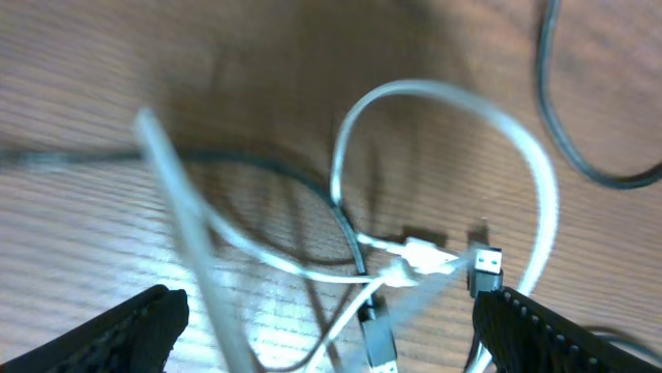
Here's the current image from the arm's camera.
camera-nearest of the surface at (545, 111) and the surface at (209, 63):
the surface at (209, 63)
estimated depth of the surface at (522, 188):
18 centimeters
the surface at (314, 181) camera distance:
15 centimeters
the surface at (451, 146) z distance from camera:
17 centimeters
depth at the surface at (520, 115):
17 centimeters
